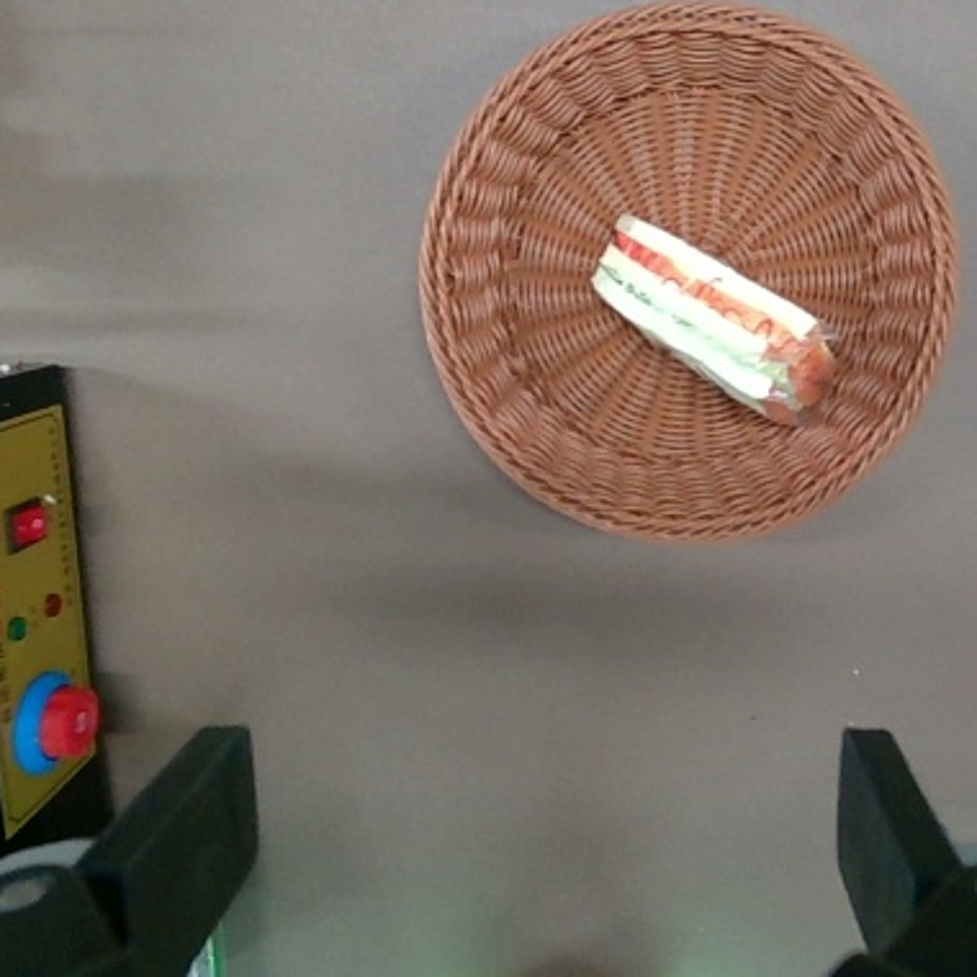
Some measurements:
- horizontal and vertical fingertip correction for the sandwich at [713, 317]: right 5.8 cm and up 4.8 cm
- range to the wicker basket at [507, 181] from gripper tips: 44.6 cm
- remaining end effector advance to the sandwich at [713, 317]: 36.6 cm
